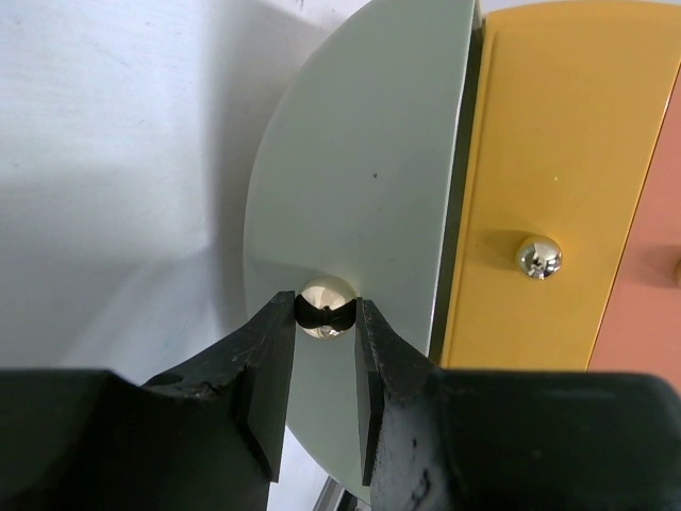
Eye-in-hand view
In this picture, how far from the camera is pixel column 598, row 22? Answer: 18.0 centimeters
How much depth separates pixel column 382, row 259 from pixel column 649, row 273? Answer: 7.2 centimeters
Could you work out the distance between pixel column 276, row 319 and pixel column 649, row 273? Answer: 20.1 centimeters
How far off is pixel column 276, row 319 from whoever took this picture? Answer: 11.6 centimeters
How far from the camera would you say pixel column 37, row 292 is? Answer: 10.6 centimeters
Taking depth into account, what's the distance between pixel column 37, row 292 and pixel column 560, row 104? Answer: 21.6 centimeters
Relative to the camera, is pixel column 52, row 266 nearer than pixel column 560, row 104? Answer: yes
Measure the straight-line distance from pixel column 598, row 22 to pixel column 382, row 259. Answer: 14.8 centimeters
